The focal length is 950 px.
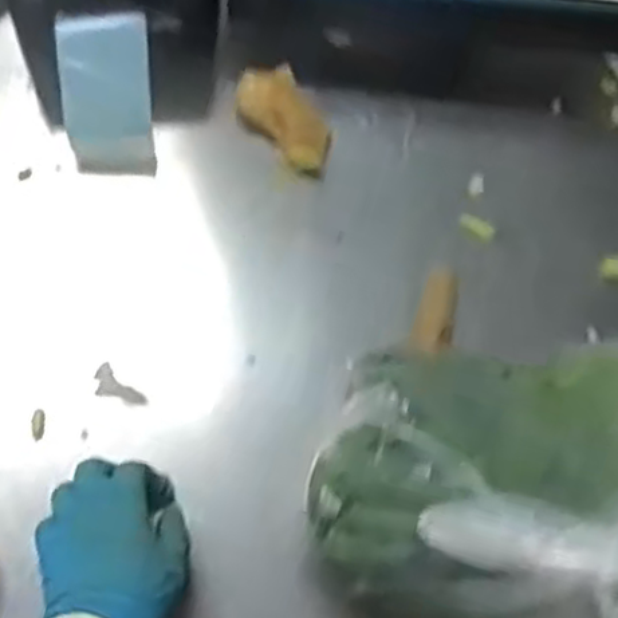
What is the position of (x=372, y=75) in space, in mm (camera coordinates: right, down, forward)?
(49, -185, 774)

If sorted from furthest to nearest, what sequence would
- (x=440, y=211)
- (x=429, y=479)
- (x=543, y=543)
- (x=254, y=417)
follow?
(x=440, y=211), (x=254, y=417), (x=429, y=479), (x=543, y=543)

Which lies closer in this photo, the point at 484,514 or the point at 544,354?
the point at 484,514

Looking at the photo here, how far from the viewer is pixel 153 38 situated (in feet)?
2.19

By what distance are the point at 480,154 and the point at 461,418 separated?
0.821 feet

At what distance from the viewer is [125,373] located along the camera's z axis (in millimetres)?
670

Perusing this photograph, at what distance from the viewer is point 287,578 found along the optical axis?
0.66 m

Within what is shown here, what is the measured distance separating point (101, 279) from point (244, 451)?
16.7 cm

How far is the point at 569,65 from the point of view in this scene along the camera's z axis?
0.76 metres

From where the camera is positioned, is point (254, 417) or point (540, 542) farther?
point (254, 417)

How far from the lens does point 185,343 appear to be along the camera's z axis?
2.235 ft

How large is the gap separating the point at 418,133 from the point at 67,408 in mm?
346

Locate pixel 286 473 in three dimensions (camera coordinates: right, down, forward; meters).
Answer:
(-0.016, 0.117, 0.669)

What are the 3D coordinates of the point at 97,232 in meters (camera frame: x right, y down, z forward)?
(-0.160, -0.058, 0.708)

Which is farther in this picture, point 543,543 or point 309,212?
point 309,212

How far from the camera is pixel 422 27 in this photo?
75.5 cm

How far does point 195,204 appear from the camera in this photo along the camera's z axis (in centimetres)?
72.1

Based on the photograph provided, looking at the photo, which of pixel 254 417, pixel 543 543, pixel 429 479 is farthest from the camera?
pixel 254 417

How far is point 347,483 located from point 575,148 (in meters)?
0.37

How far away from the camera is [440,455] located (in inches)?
21.01

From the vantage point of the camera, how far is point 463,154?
2.505 feet

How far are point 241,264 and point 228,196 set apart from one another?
0.06 meters

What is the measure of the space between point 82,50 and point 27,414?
25.9cm
